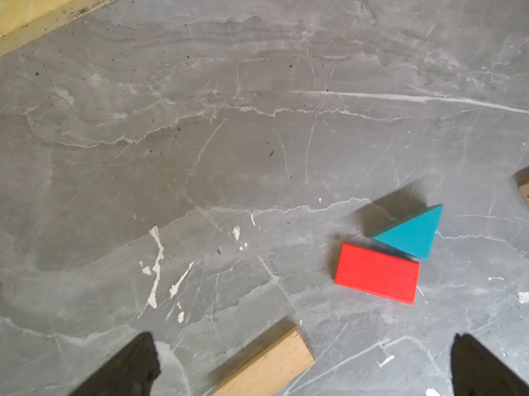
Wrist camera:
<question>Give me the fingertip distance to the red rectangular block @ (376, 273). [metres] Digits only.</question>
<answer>0.143</answer>
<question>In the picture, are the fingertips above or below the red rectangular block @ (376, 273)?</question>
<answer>below</answer>
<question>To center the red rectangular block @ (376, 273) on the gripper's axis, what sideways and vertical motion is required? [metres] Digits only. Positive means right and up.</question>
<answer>[0.058, -0.071]</answer>
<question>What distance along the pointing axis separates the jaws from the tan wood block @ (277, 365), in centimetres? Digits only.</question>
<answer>7.6</answer>
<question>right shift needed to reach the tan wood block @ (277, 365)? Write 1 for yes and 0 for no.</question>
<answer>0</answer>
